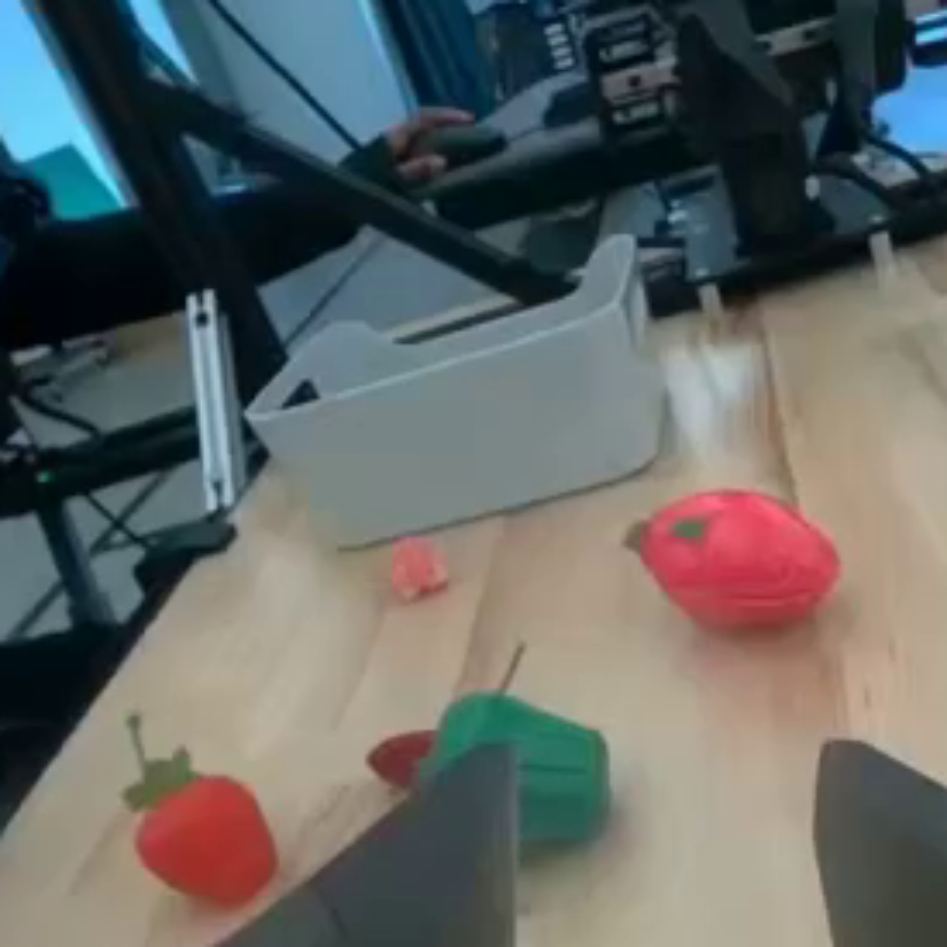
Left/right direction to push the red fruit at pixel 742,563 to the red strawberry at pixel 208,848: left.
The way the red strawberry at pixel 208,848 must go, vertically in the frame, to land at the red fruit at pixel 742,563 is up.
